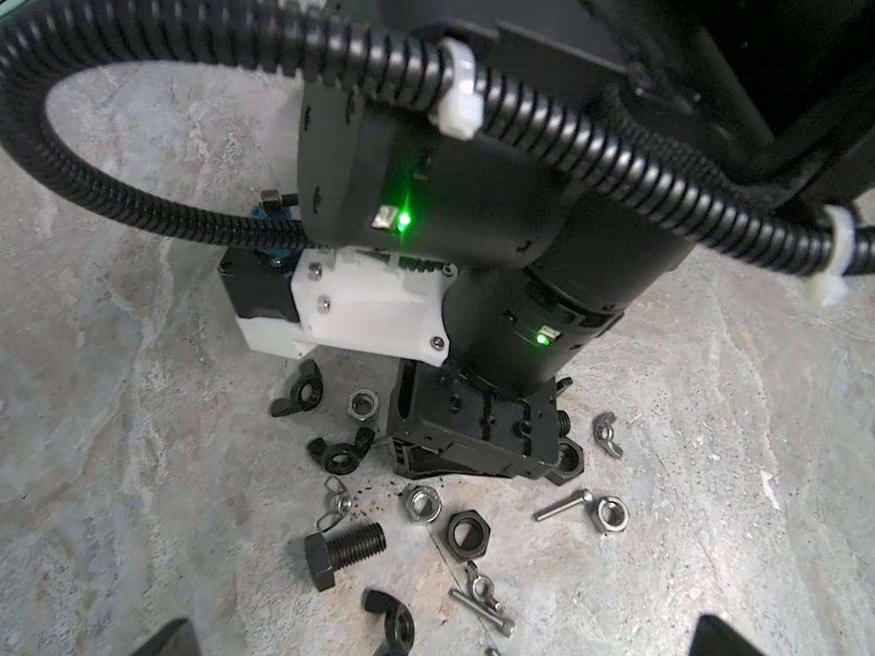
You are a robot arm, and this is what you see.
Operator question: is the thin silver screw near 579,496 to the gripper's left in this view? no
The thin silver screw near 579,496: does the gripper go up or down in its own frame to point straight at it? Shift down.
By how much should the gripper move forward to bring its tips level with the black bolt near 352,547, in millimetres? 132 mm from the fingertips.
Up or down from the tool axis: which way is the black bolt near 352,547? Move down.
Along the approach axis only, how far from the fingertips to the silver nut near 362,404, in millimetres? Around 206 mm to go.
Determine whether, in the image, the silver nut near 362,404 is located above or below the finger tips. In the image, the silver nut near 362,404 is above the finger tips.
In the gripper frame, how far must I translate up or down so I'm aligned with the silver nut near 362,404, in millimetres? It's 89 mm down.
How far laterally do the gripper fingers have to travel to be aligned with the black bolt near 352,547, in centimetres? It's 5.0 cm left.
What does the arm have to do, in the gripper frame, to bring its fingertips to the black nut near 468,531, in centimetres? Go 1.2 cm right, 13.2 cm down and 15.1 cm forward.
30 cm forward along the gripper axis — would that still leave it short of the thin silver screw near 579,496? no
